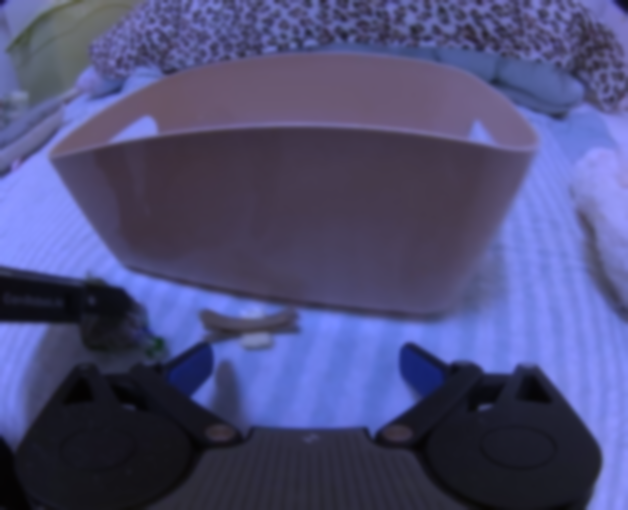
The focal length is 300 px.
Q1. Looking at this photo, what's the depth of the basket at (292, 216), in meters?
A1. The basket at (292, 216) lies at roughly 0.124 metres from the camera.

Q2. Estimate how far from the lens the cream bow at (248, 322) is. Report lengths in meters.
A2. By my estimate, the cream bow at (248, 322) is 0.170 metres from the camera.

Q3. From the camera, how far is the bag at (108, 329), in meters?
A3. The distance between the camera and the bag at (108, 329) comes out to 0.147 metres.

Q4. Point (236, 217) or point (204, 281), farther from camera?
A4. Comparing point (204, 281) and point (236, 217), the more distant object is point (204, 281).

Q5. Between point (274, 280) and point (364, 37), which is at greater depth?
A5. Between point (274, 280) and point (364, 37), the greater distance from the camera belongs to point (364, 37).

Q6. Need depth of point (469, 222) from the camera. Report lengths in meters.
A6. From the lens, point (469, 222) is about 0.109 metres away.

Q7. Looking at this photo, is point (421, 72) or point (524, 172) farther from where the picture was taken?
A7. Between point (421, 72) and point (524, 172), the object deeper in the scene is point (421, 72).

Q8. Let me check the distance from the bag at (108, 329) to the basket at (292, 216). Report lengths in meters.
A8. distance from the bag at (108, 329) to the basket at (292, 216) is roughly 0.133 metres

